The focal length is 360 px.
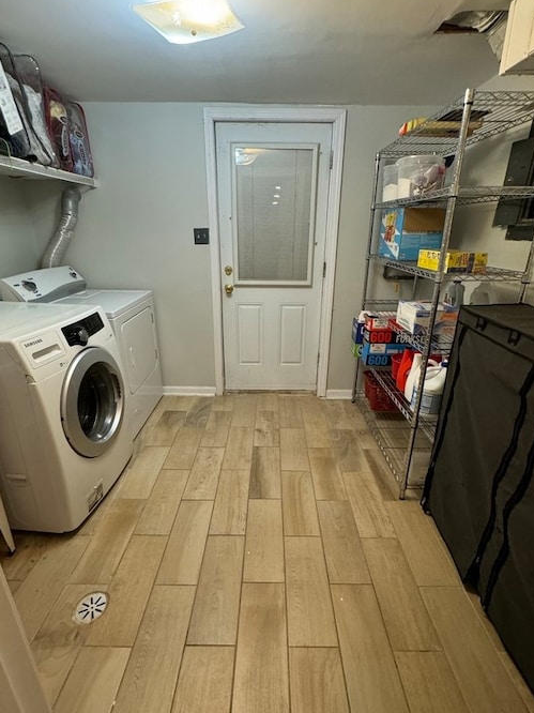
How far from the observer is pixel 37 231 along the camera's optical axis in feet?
8.42

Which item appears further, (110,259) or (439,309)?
(110,259)

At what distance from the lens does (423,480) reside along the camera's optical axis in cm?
195

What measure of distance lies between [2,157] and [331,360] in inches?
90.3

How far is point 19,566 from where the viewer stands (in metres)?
1.46

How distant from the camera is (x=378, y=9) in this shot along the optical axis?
1415 millimetres

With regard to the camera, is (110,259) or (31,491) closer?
(31,491)

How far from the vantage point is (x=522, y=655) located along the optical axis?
108 centimetres

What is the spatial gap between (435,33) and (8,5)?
1.68m

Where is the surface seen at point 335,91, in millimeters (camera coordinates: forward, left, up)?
(2184, -400, 1541)

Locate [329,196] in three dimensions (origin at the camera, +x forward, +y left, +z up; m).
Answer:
(2.57, -0.43, 1.11)

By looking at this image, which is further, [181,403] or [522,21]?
[181,403]

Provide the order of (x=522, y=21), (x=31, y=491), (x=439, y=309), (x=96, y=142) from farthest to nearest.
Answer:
(x=96, y=142)
(x=439, y=309)
(x=31, y=491)
(x=522, y=21)

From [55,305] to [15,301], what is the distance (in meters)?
0.32

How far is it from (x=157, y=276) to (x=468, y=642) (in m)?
2.65

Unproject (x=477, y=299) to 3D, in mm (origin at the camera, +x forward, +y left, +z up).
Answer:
(1928, -1119, 296)

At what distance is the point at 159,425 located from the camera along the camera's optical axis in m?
2.55

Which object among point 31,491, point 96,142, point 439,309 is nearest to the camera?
point 31,491

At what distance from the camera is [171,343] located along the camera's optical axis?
2.87 metres

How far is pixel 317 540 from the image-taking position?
1.61 m

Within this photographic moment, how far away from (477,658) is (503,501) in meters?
0.53

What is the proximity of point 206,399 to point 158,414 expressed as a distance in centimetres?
40

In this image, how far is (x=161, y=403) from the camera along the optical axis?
9.44ft
